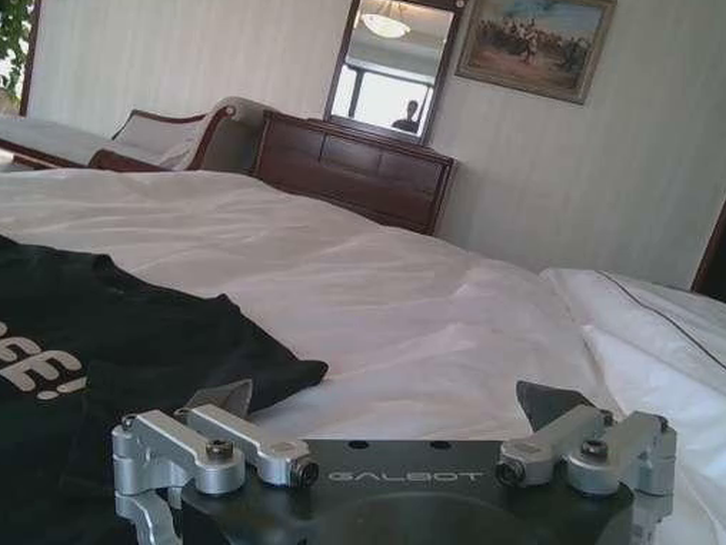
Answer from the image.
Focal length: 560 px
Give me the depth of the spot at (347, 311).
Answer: From where the picture was taken, the spot at (347, 311) is about 0.76 m away.
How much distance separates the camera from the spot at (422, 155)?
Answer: From the lens, the spot at (422, 155) is about 3.15 m away.
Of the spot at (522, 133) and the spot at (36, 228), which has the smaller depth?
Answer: Between the spot at (522, 133) and the spot at (36, 228), the one more in the foreground is the spot at (36, 228).
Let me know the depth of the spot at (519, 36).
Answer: The depth of the spot at (519, 36) is 3.37 m.
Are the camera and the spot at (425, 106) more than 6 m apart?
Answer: no
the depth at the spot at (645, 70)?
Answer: The image puts the spot at (645, 70) at a depth of 3.26 m.
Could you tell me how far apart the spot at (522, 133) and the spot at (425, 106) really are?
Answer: A straight line from the spot at (522, 133) to the spot at (425, 106) would be 0.63 m long.
